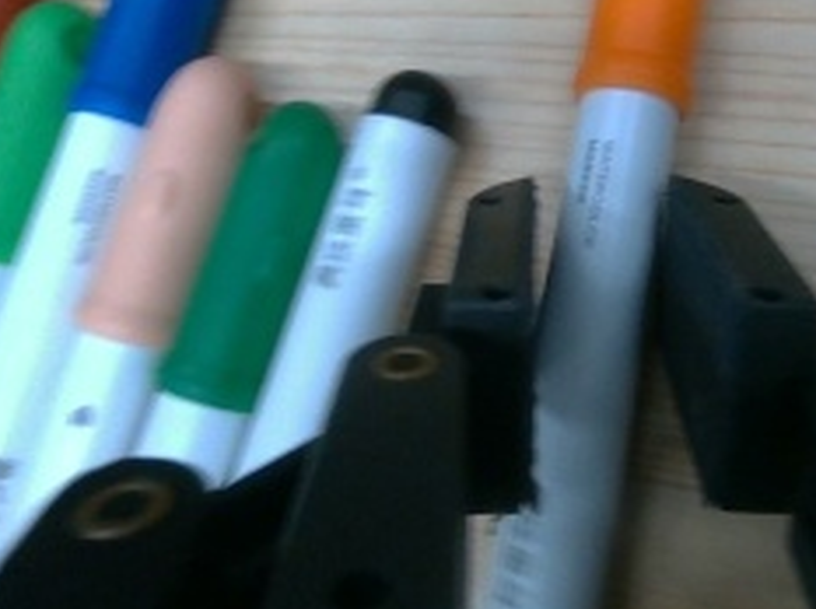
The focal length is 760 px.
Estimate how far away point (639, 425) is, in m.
0.106
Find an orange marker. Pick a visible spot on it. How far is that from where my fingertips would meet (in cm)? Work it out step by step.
Where the fingertips would meet: pixel (584, 257), depth: about 11.2 cm
Orange marker: pixel (555, 547), depth: about 9.5 cm
Ahead = object depth - fingertip depth = 9.5 - 11.2 = -1.7 cm
Right of the fingertips: about -0.5 cm
Down from the fingertips: about 3.6 cm
Total distance = sqrt(ahead^2 + right^2 + down^2) = sqrt((-1.7)^2 + (-0.5)^2 + 3.6^2) = 4.0 cm
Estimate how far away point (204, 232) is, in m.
0.116
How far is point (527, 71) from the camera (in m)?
0.126
